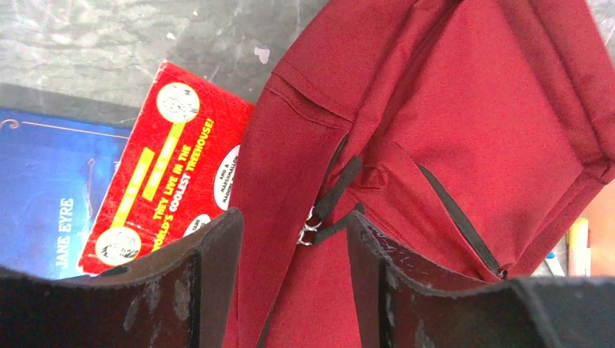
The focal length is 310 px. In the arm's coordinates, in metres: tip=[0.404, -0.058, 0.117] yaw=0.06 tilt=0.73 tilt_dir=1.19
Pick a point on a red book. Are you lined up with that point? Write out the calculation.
Red book: pixel (172, 183)
Spot straight below the gripper: (276, 193)
Gap right in the picture ≈ -0.056 m
Gap up in the picture ≈ 0.002 m
Picture right, in the arm's axes = (cos(yaw), sin(yaw)) = (cos(0.06), sin(0.06)) = (0.998, 0.060)
Picture up, in the arm's axes = (-sin(yaw), cos(yaw)) = (-0.060, 0.998)
Move = gap right × picture right + gap up × picture up = -0.056 × (0.998, 0.060) + 0.002 × (-0.060, 0.998) = (-0.056, -0.001) m
New position = tip + move = (0.404, -0.058) + (-0.056, -0.001) = (0.348, -0.059) m
Distance to move = √((-0.056)² + (-0.001)²) = 0.056 m
Lined up (within 0.02 m)? 0.056 ≥ 0.02, so no
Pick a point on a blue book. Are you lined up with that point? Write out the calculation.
Blue book: pixel (60, 154)
Spot straight below the gripper: (276, 193)
Gap right in the picture ≈ -0.117 m
Gap up in the picture ≈ 0.020 m
Picture right, in the arm's axes = (cos(yaw), sin(yaw)) = (cos(0.06), sin(0.06)) = (0.998, 0.060)
Picture up, in the arm's axes = (-sin(yaw), cos(yaw)) = (-0.060, 0.998)
Move = gap right × picture right + gap up × picture up = -0.117 × (0.998, 0.060) + 0.020 × (-0.060, 0.998) = (-0.118, 0.013) m
New position = tip + move = (0.404, -0.058) + (-0.118, 0.013) = (0.286, -0.045) m
Distance to move = √((-0.118)² + 0.013²) = 0.119 m
Lined up (within 0.02 m)? 0.119 ≥ 0.02, so no
